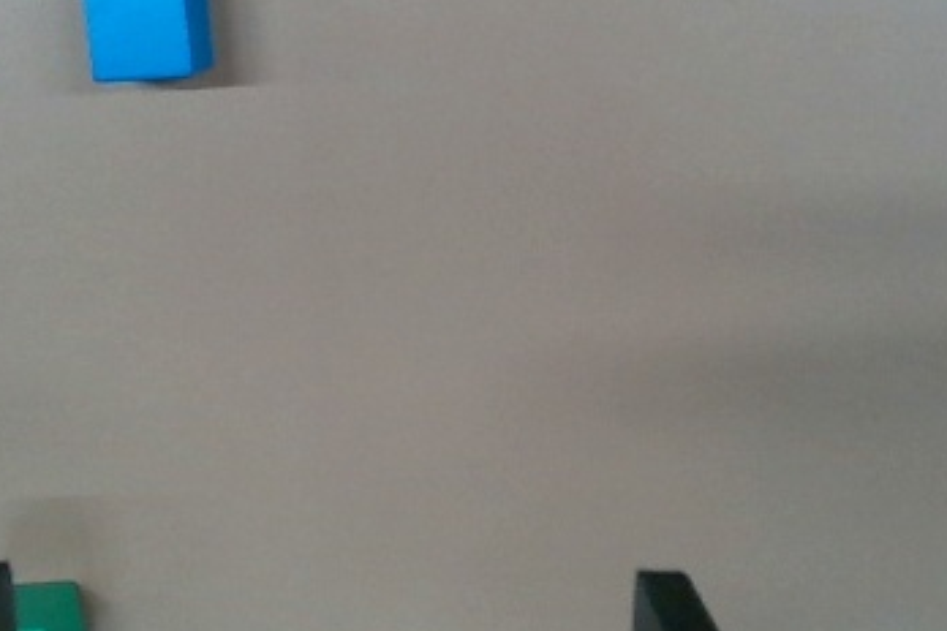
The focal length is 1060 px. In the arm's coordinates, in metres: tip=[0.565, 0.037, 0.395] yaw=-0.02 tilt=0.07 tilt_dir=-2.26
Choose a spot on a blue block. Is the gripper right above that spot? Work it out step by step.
Blue block: at (145, 20)
Going straight down, the gripper lands at: (408, 200)
Gap right in the image ≈ -0.120 m
Gap up in the image ≈ 0.094 m
Image right, in the arm's axes = (cos(yaw), sin(yaw)) = (cos(-0.02), sin(-0.02)) = (1.000, -0.020)
Image up, in the arm's axes = (-sin(yaw), cos(yaw)) = (0.020, 1.000)
Move = gap right · image right + gap up · image up = -0.120 · (1.000, -0.020) + 0.094 · (0.020, 1.000) = (-0.118, 0.096) m
Target = tip + move = (0.565, 0.037) + (-0.118, 0.096) = (0.447, 0.133) m
Distance to move = √((-0.118)² + 0.096²) = 0.152 m
Lined up (within 0.02 m)? 0.152 ≥ 0.02, so no
